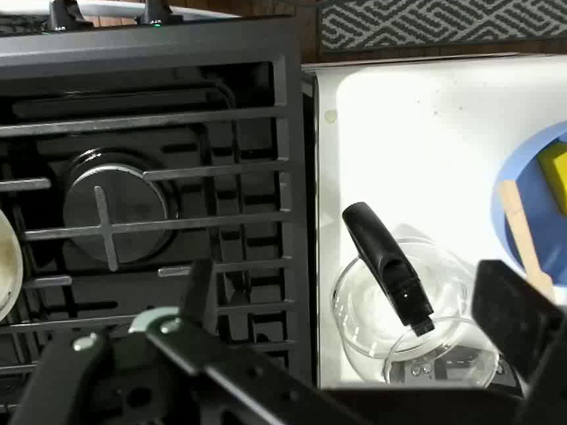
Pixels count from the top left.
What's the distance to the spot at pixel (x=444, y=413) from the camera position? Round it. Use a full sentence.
Looking through the camera, the spot at pixel (x=444, y=413) is about 0.09 m away.
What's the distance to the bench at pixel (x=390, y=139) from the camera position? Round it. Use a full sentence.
Looking through the camera, the bench at pixel (x=390, y=139) is about 0.48 m away.
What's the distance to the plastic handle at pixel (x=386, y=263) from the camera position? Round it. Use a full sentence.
Looking through the camera, the plastic handle at pixel (x=386, y=263) is about 0.40 m away.
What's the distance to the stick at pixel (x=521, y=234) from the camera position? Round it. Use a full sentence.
Looking through the camera, the stick at pixel (x=521, y=234) is about 0.47 m away.
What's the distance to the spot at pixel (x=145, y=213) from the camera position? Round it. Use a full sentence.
Looking through the camera, the spot at pixel (x=145, y=213) is about 0.50 m away.
